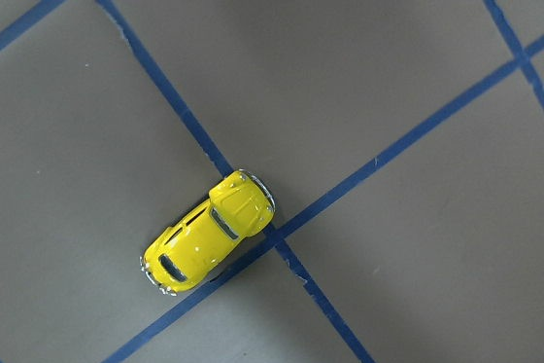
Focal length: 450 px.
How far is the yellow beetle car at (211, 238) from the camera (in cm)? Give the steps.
True size ~ 4.0 cm
Endpoints: (189, 212), (226, 255)
Size in the image = sqrt((226 - 189)**2 + (255 - 212)**2) = 57 px
Depth = focal length * true size / size in the image = 450 * 4.0 / 57 = 31.6 cm
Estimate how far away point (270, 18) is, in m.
0.32
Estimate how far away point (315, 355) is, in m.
0.37
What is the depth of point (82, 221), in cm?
33.6
